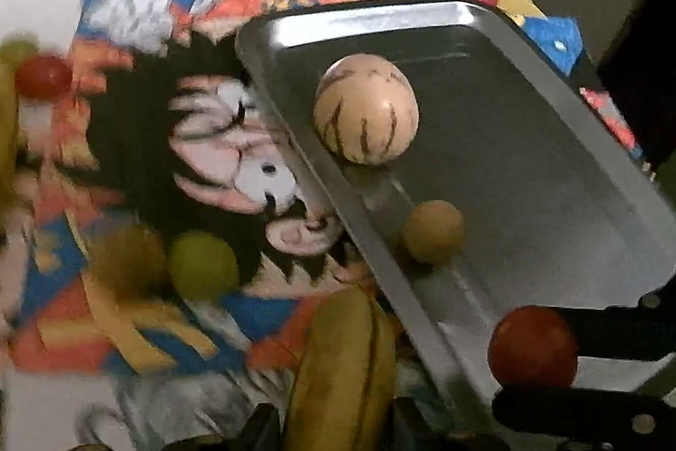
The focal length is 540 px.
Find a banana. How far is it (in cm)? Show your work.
Location: (335, 421)
Edge pixels: (287, 414), (383, 438)
Size in pixels = sqrt((383 - 287)**2 + (438 - 414)**2) = 99 px
True size ~ 2.6 cm
Distance from the camera = focal length * true size / size in pixels = 540 * 2.6 / 99 = 14.2 cm
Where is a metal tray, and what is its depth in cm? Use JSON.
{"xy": [567, 160], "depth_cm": 30.0}
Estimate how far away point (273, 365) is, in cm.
19.5
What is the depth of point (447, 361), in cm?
20.1
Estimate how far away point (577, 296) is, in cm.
24.9
